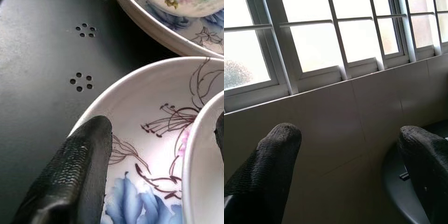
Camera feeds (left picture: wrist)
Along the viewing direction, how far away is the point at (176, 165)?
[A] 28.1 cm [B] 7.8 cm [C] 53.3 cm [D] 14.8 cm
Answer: [D] 14.8 cm
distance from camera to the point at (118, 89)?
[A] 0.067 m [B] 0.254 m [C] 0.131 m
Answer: [C] 0.131 m
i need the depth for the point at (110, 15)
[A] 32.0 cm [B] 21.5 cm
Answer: [B] 21.5 cm
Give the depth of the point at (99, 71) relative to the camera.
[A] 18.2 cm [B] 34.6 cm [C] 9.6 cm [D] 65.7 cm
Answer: [A] 18.2 cm
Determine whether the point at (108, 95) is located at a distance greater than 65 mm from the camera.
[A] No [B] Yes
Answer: [B] Yes
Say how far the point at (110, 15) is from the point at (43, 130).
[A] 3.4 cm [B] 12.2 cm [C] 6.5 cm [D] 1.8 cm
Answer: [B] 12.2 cm
